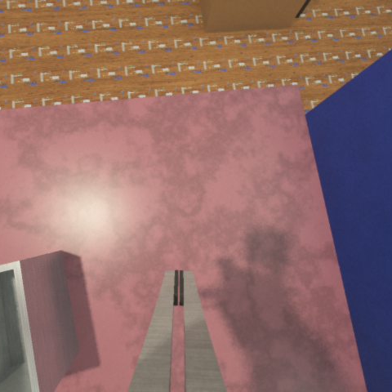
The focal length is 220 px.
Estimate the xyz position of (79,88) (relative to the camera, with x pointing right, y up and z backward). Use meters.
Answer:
(-0.633, 0.584, -1.151)

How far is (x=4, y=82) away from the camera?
1.084 m

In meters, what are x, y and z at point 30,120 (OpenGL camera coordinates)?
(-0.224, 0.102, -0.281)

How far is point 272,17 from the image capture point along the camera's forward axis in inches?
51.75

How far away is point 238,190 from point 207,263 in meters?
0.110

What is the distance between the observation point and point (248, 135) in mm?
333

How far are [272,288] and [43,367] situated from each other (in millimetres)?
268

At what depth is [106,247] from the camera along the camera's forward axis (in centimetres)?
27.7

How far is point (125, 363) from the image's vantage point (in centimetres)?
26.3

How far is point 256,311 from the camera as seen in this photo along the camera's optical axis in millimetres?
300

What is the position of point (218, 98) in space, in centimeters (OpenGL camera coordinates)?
(3.2, 14.4, -33.3)

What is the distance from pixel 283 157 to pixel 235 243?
14.3cm

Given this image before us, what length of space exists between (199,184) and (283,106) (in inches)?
6.96

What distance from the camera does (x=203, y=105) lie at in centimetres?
32.7

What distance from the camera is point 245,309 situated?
0.977ft

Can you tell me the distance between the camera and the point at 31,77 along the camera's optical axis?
1.113 metres
